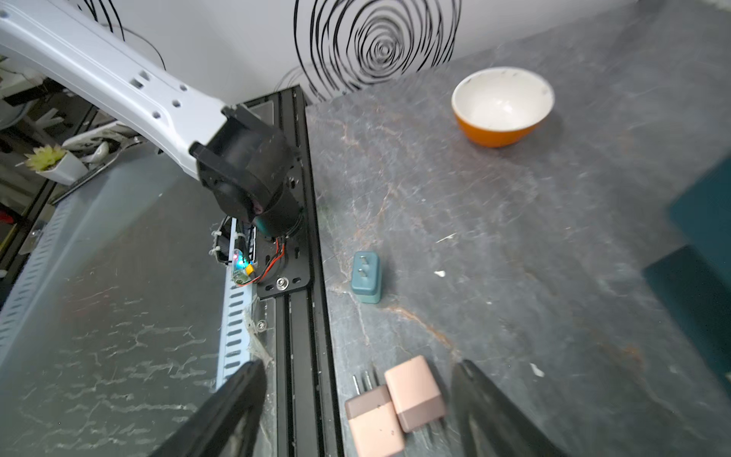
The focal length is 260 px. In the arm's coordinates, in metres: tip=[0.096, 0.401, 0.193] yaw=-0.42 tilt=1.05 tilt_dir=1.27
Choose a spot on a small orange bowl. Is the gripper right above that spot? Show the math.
Small orange bowl: pixel (503, 99)
Where the gripper would land: (394, 390)
Offset right in the picture ≈ 0.178 m
Offset up in the picture ≈ 0.333 m
Picture right, in the arm's axes = (cos(yaw), sin(yaw)) = (cos(-0.42), sin(-0.42)) = (0.913, -0.408)
Picture up, in the arm's axes = (-sin(yaw), cos(yaw)) = (0.408, 0.913)
Move = offset right * picture right + offset up * picture up = 0.178 * (0.913, -0.408) + 0.333 * (0.408, 0.913) = (0.298, 0.231) m
Goal = tip + move = (0.096, 0.401) + (0.298, 0.231) = (0.394, 0.632) m
Length of the move = sqrt(0.298^2 + 0.231^2) = 0.377 m
Lined up (within 0.02 m)? 0.377 >= 0.02, so no
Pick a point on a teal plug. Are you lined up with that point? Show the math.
Teal plug: pixel (366, 262)
Where the gripper would land: (394, 390)
Offset right in the picture ≈ -0.020 m
Offset up in the picture ≈ 0.105 m
Picture right, in the arm's axes = (cos(yaw), sin(yaw)) = (cos(-0.42), sin(-0.42)) = (0.913, -0.408)
Picture up, in the arm's axes = (-sin(yaw), cos(yaw)) = (0.408, 0.913)
Move = offset right * picture right + offset up * picture up = -0.020 * (0.913, -0.408) + 0.105 * (0.408, 0.913) = (0.025, 0.104) m
Goal = tip + move = (0.096, 0.401) + (0.025, 0.104) = (0.121, 0.505) m
Length of the move = sqrt(0.025^2 + 0.104^2) = 0.107 m
Lined up (within 0.02 m)? 0.107 >= 0.02, so no
